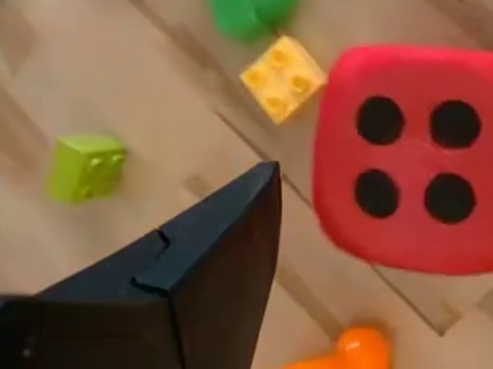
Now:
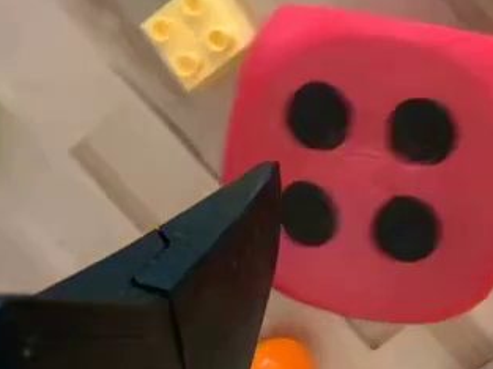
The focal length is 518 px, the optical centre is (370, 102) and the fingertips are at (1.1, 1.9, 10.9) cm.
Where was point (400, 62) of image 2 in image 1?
[435, 75]
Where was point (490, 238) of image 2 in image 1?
out of view
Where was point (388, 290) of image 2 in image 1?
[441, 246]
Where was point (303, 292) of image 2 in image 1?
[379, 253]
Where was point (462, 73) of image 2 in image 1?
[481, 80]
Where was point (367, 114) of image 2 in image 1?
[414, 115]
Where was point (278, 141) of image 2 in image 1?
[352, 141]
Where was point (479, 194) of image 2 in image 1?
out of view
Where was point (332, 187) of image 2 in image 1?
[393, 171]
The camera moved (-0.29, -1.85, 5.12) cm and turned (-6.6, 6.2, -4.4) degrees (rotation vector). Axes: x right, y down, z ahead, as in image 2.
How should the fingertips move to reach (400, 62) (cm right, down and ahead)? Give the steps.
In image 1: (435, 75)
Lens distortion: small
Corrected for the turn = (435, 75) rotated by (6.6, -6.2, 4.4) degrees = (383, 18)
Shift in y = 18 - 62 = -44 px
Pixels from centre = 18 - 102 = -84 px
Depth = (focal length × move down - pixels from centre × move ahead) / shift = (518 × (-1.85) - (-84) × 5.12) / (-44) = (-958.3 - (-430.08)) / (-44) = -528.22 / (-44) = 12.0 cm
Right of the camera = (x - centre x) × depth / focal length = (400 - 370) × 12.0 / 518 = 0.7 cm
Down from the camera = (y - centre y) × depth / focal length = (62 - 102) × 12.0 / 518 = -0.9 cm
Offset = (right, down, depth) - fingertips = (0.7, -0.9, 12.0) - (1.1, 1.9, 10.9) = (-0.4, -2.8, 1.1) cm
Between the fingers? no
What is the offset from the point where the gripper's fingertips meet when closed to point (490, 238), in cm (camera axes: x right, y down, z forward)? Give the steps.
In image 1: out of view, so can't triangulate
Estimated depth ≈ 12.9 cm
Right of the camera = (x - centre x) × depth / focal length = (490 - 370) × 12.9 / 518 = 3.0 cm
Down from the camera = (y - centre y) × depth / focal length = (238 - 102) × 12.9 / 518 = 3.4 cm
Offset = (right, down, depth) - fingertips = (3.0, 3.4, 12.9) - (1.1, 1.9, 10.9) = (1.9, 1.5, 2.0) cm
Between the fingers? no
